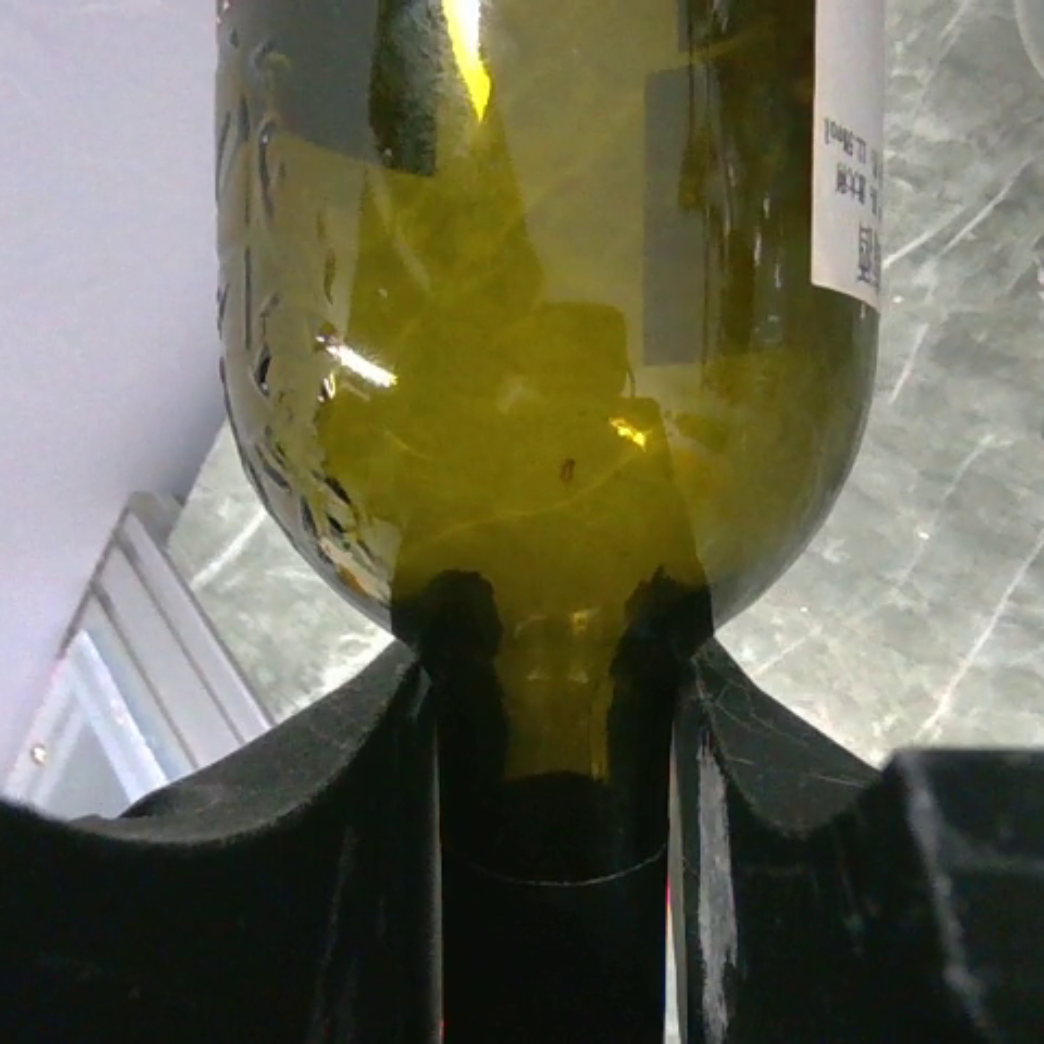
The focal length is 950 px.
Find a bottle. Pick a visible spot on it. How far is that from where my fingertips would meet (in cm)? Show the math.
Where the fingertips would meet: at (572, 636), depth ~ 14.9 cm
Bottle: at (549, 185), depth ~ 8.6 cm
Forward = object depth - fingertip depth = 8.6 - 14.9 = -6.3 cm
Right of the fingertips ~ 0.0 cm
Down from the fingertips ~ -4.9 cm
Distance = sqrt(forward**2 + right**2 + down**2) = sqrt((-6.3)**2 + 0.0**2 + (-4.9)**2) = 8.0 cm
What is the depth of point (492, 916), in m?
0.110
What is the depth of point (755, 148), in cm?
9.1
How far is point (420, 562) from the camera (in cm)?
10.1
